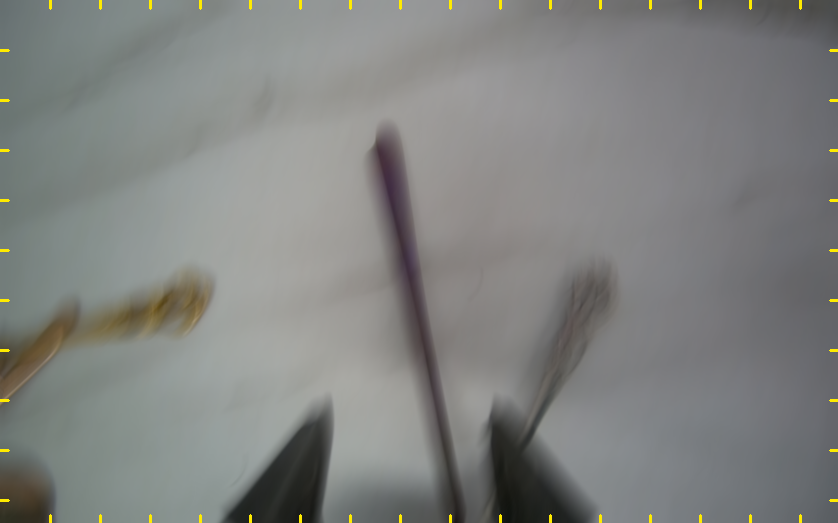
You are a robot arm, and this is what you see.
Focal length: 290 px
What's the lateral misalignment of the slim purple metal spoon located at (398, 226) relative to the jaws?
For the slim purple metal spoon located at (398, 226): 0.5 cm left.

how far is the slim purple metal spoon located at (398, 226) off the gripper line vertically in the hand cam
A correction of 4.4 cm up.

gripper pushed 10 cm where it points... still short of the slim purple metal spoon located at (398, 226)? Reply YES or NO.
NO.

